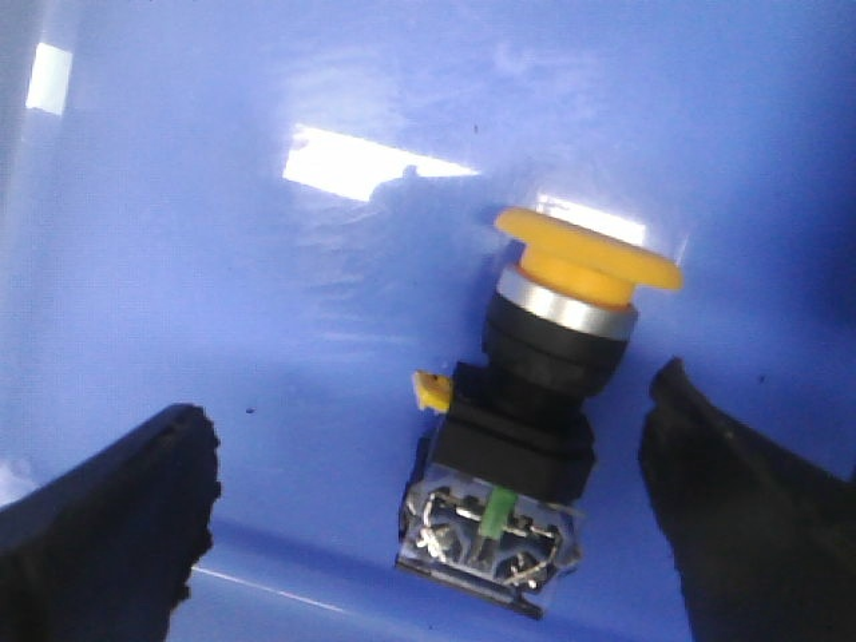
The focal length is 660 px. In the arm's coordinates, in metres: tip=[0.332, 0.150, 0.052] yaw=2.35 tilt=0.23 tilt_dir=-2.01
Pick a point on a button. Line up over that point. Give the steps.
Button: pixel (534, 415)
Spot straight below the gripper: (432, 442)
Gap right in the image ≈ 0.020 m
Gap up in the image ≈ 0.006 m
Image right, in the arm's axes = (cos(yaw), sin(yaw)) = (cos(2.35), sin(2.35)) = (-0.703, 0.711)
Image up, in the arm's axes = (-sin(yaw), cos(yaw)) = (-0.711, -0.703)
Move = gap right * image right + gap up * image up = 0.020 * (-0.703, 0.711) + 0.006 * (-0.711, -0.703) = (-0.018, 0.010) m
Target = tip + move = (0.332, 0.150) + (-0.018, 0.010) = (0.314, 0.160) m
Distance to move = sqrt((-0.018)^2 + 0.010^2) = 0.021 m
Lined up to begin with (within 0.02 m)? 0.021 >= 0.02, so no
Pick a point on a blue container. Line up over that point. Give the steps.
Blue container: pixel (268, 268)
Spot straight below the gripper: (432, 442)
Gap right in the image ≈ -0.043 m
Gap up in the image ≈ 0.032 m
Image right, in the arm's axes = (cos(yaw), sin(yaw)) = (cos(2.35), sin(2.35)) = (-0.703, 0.711)
Image up, in the arm's axes = (-sin(yaw), cos(yaw)) = (-0.711, -0.703)
Move = gap right * image right + gap up * image up = -0.043 * (-0.703, 0.711) + 0.032 * (-0.711, -0.703) = (0.007, -0.053) m
Target = tip + move = (0.332, 0.150) + (0.007, -0.053) = (0.339, 0.097) m
Distance to move = sqrt(0.007^2 + (-0.053)^2) = 0.053 m
Lined up to begin with (within 0.02 m)? 0.053 >= 0.02, so no
